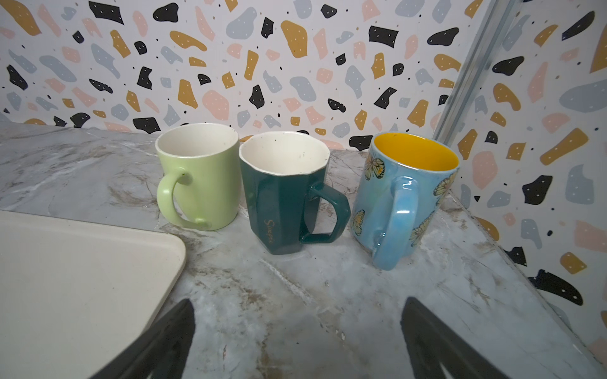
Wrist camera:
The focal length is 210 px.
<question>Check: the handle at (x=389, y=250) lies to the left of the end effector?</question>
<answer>no</answer>
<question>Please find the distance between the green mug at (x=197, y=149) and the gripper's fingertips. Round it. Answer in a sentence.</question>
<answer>The green mug at (x=197, y=149) sits 23 centimeters from the gripper's fingertips.</answer>
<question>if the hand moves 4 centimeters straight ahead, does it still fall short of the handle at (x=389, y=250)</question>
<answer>yes</answer>
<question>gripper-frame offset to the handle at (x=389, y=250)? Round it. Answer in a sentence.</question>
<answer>In the end effector's own frame, reaching the handle at (x=389, y=250) takes a move of 8 centimeters right, 4 centimeters down and 8 centimeters forward.</answer>
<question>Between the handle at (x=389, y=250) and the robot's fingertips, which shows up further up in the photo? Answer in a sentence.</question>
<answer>The handle at (x=389, y=250) is further up in the photo.</answer>
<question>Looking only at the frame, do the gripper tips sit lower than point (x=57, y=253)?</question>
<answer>Yes.</answer>
